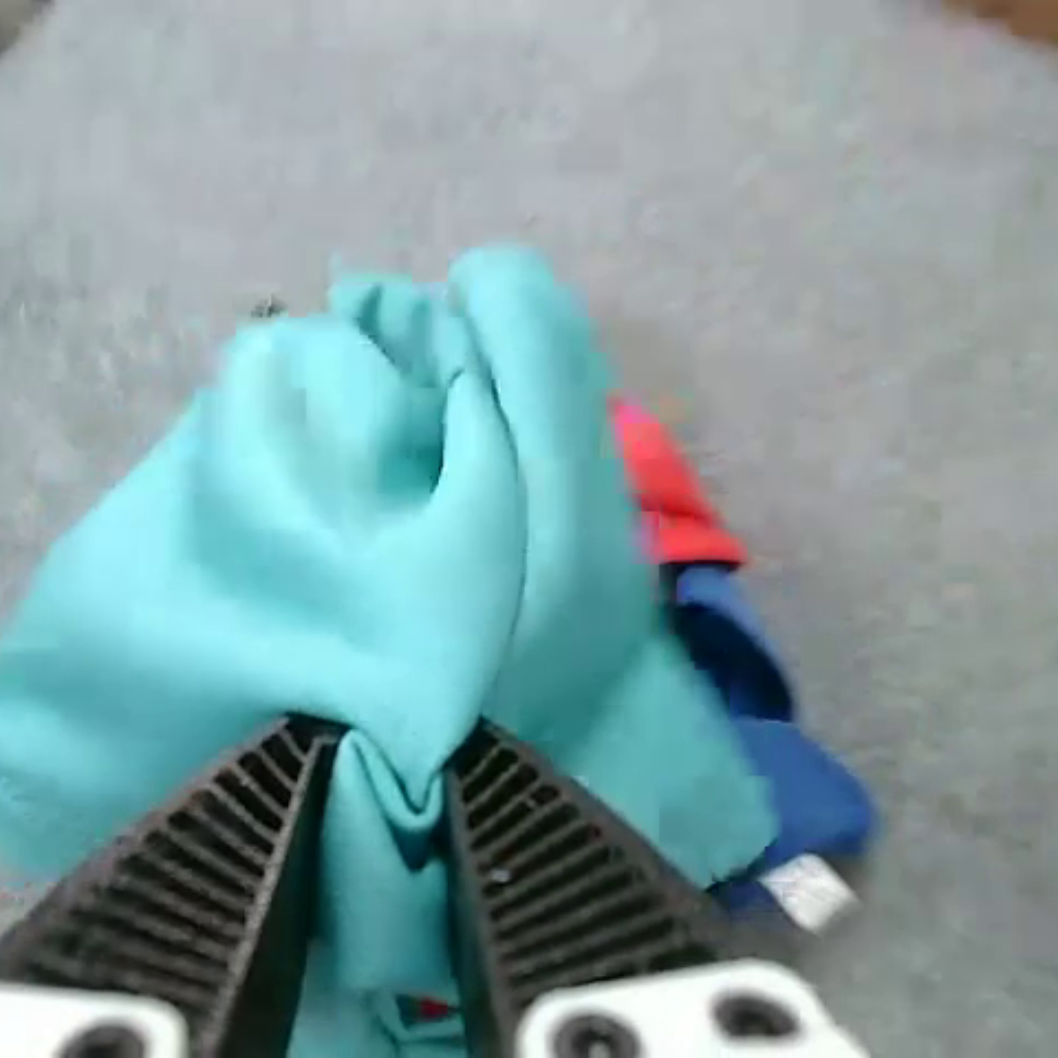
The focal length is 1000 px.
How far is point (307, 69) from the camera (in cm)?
41.0
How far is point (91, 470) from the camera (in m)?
0.374
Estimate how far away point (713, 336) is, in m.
0.353
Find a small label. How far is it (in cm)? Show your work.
Position in the image: (812, 893)
Edges: (785, 909), (833, 870)
Apparent size = √((833 − 785)² + (909 − 870)²) = 62 px
Actual size ≈ 1.6 cm
Depth = focal length × actual size ÷ apparent size = 1000 × 1.6 ÷ 62 = 25.8 cm
